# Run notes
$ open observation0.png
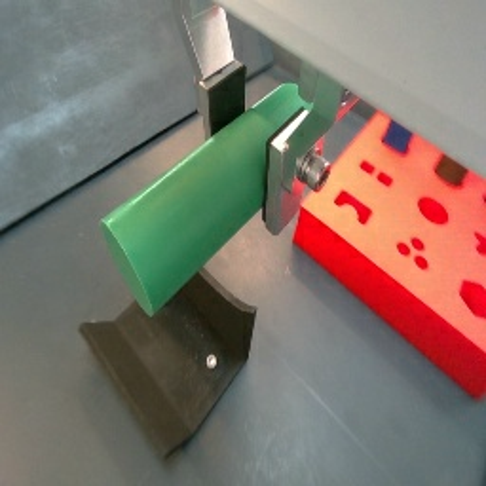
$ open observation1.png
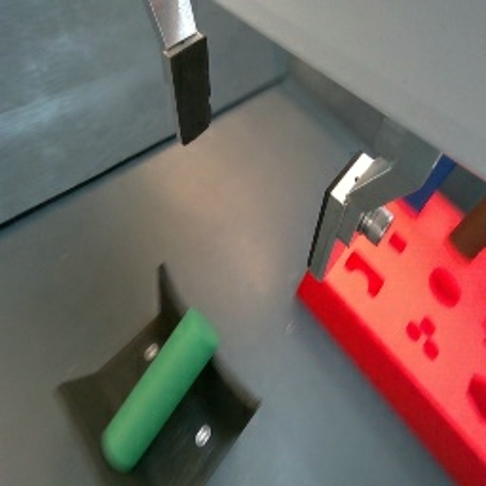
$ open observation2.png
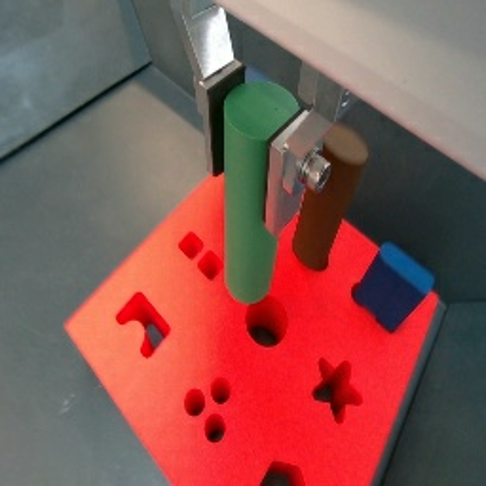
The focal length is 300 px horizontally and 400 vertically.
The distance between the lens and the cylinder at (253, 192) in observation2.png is 13.9 cm.
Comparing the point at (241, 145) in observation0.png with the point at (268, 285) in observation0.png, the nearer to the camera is the point at (241, 145) in observation0.png.
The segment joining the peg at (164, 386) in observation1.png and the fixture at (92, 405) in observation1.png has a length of 7.4 cm.
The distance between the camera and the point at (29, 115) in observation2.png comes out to 39.3 cm.
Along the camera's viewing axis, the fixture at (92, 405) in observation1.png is 24.3 cm out.
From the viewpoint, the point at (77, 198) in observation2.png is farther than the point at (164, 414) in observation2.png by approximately 14.8 cm.
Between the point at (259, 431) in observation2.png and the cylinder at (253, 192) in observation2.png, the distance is 13.8 cm.
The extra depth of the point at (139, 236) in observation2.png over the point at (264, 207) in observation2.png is 19.2 cm.
